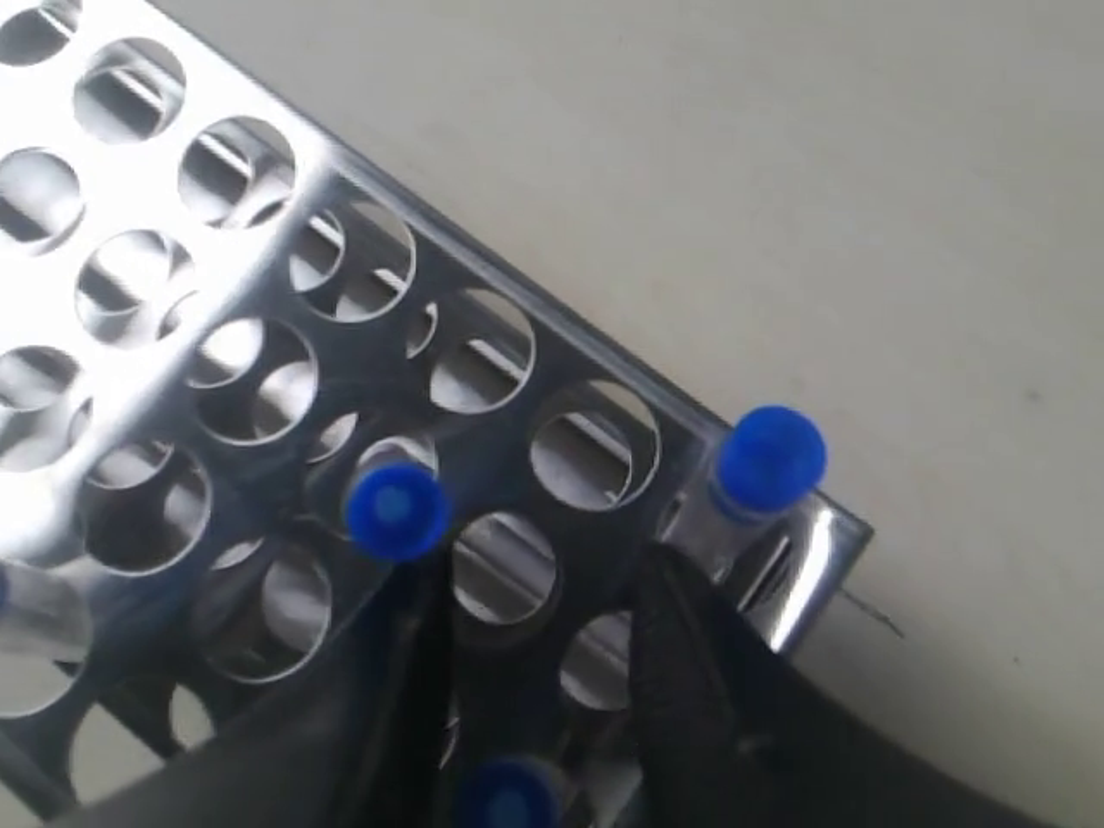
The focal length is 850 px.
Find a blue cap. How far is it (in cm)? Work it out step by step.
Pixel: (397, 509)
Opposite edges: (355, 538), (440, 486)
Size in pixels = √((440 − 355)² + (538 − 486)²) = 100 px
Physical size ≈ 1.2 cm
Depth = focal length × physical size / size in pixels = 850 × 1.2 / 100 = 10.2 cm
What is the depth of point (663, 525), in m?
0.135
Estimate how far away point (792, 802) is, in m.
0.062
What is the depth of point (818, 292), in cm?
23.7
